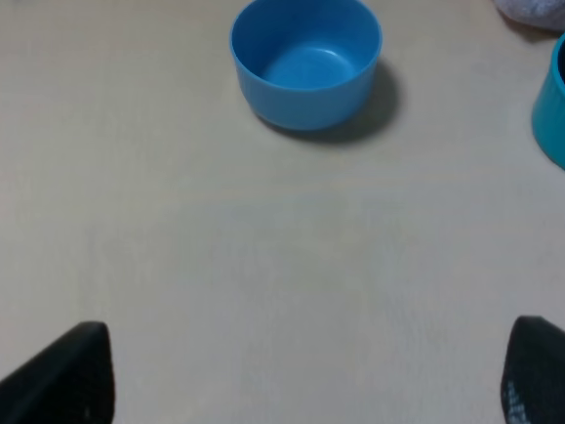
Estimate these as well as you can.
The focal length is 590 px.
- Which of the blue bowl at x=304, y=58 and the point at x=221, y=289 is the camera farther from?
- The blue bowl at x=304, y=58 lies farther out.
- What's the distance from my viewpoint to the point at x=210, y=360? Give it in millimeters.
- Its depth is about 369 millimetres.
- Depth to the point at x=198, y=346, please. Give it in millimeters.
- 374 millimetres.
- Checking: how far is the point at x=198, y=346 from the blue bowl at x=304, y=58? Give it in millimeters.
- I'd say 256 millimetres.
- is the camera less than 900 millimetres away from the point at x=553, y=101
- Yes
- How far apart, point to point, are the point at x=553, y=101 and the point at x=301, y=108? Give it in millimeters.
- roughly 175 millimetres
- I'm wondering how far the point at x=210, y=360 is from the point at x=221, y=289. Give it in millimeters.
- Estimated: 49 millimetres.
